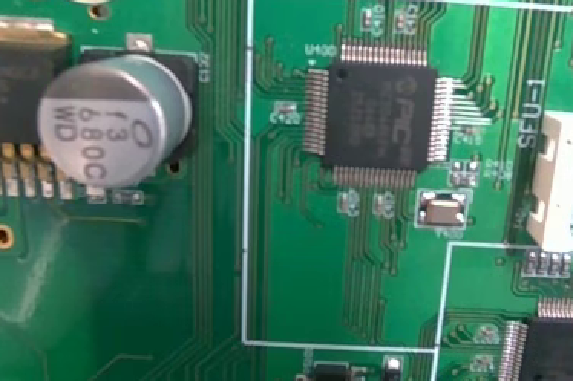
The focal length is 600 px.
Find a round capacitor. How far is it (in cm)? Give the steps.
Position in the image: (114, 124)
Edges: (40, 139), (191, 106)
Span in the image = sqrt((191 - 40)^2 + (139 - 106)^2) = 155 px
Real span: about 1.3 cm
Depth = focal length * real span / span in the image = 600 * 1.3 / 155 = 5.0 cm
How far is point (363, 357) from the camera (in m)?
0.064
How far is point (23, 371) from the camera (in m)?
0.063
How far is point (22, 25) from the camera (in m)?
0.053
